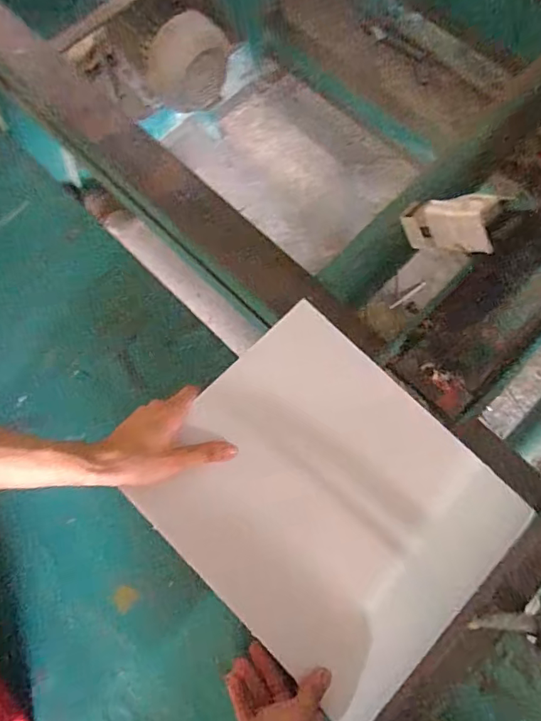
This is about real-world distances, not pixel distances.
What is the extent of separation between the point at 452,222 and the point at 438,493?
32.8 centimetres

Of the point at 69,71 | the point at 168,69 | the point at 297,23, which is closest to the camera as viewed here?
the point at 69,71

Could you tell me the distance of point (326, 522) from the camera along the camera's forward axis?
49.6 centimetres

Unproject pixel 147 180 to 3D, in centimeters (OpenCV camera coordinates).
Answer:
(-19.4, -28.1, 75.6)

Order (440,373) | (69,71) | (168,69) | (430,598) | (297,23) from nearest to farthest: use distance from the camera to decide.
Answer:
(430,598)
(440,373)
(69,71)
(168,69)
(297,23)

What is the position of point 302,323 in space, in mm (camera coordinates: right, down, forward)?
(36, -41, 529)

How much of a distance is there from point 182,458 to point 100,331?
0.221 metres

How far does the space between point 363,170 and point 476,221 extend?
3.809 ft

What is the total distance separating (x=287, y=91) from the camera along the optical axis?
161.6 centimetres

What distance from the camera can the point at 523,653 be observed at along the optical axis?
0.464 metres

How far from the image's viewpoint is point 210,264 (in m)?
0.765

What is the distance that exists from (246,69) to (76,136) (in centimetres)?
97.9

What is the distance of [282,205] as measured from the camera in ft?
5.049

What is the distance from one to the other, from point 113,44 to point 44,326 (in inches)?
38.02

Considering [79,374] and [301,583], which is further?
[79,374]

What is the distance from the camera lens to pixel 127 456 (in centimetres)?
43.7

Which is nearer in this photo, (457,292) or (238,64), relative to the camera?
(457,292)

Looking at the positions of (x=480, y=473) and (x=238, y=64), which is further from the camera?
(x=238, y=64)

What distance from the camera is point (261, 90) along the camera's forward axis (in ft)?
5.262

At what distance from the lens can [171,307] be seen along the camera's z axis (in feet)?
1.934

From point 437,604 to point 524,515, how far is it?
0.129 metres

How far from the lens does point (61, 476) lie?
1.360 feet

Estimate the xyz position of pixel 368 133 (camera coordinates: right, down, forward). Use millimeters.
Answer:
(329, -764, 1628)
